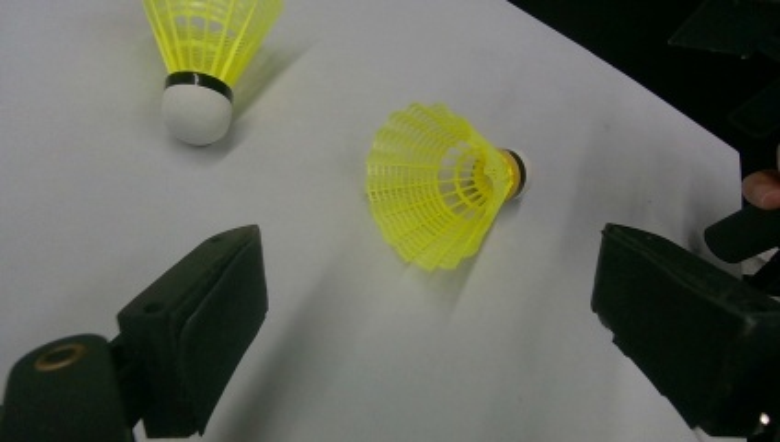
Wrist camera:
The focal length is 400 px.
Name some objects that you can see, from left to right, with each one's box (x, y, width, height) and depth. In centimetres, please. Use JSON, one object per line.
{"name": "yellow shuttlecock", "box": [143, 0, 140, 145], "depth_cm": 16.0}
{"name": "yellow shuttlecock", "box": [366, 103, 162, 168], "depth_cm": 18.9}

